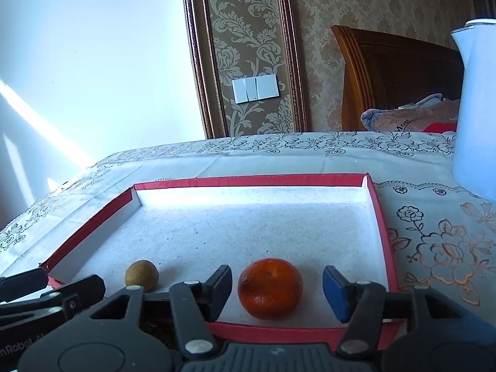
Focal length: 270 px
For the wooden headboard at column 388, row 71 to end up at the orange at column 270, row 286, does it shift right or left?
left
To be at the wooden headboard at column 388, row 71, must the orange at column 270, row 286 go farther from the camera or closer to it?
farther
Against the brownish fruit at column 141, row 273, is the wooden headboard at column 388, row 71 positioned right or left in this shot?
right
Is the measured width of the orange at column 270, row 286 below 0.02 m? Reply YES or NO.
NO
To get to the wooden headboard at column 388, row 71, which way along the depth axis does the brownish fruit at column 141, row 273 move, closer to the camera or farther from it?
farther
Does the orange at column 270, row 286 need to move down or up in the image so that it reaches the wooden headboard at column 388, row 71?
up
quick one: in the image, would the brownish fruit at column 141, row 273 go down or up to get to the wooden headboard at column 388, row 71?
up
